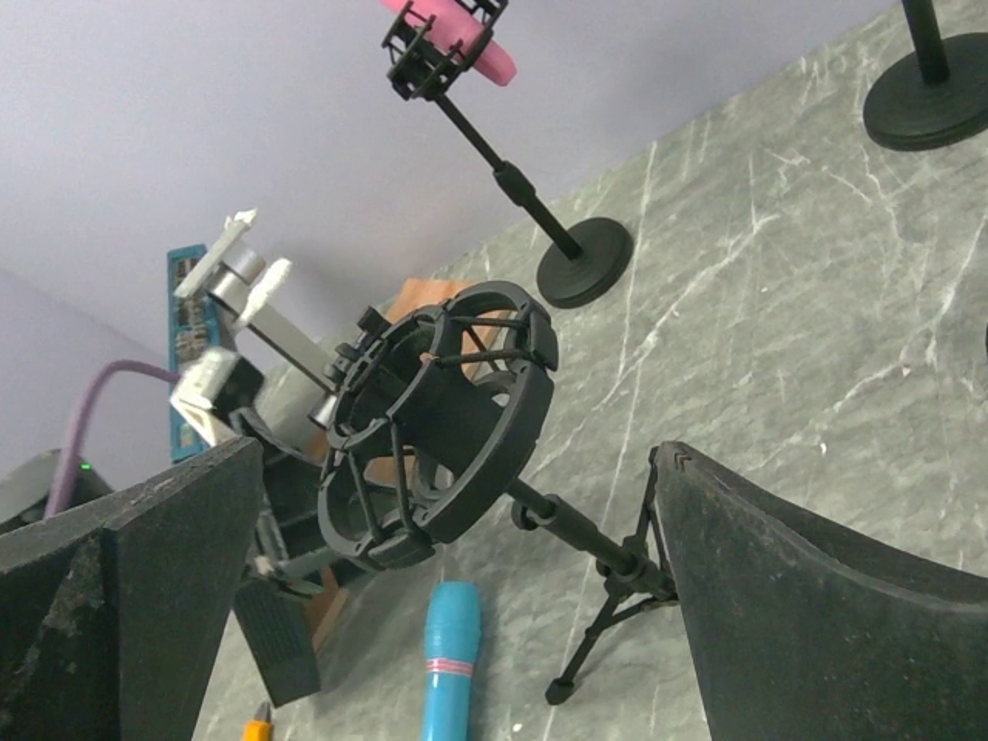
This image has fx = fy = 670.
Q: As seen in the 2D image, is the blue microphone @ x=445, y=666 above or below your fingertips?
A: The blue microphone @ x=445, y=666 appears below the fingertips in the 2D image.
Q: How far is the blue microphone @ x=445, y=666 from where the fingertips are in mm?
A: It's 412 mm.
